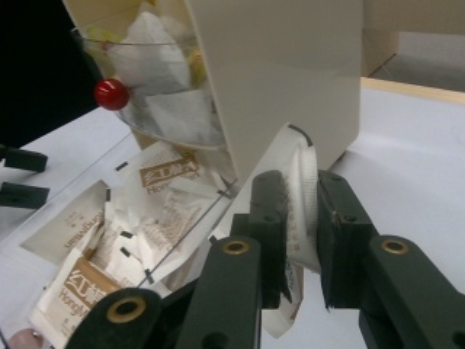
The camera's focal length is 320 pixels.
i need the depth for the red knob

About 16.8 centimetres.

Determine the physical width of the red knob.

About 1.7 centimetres.

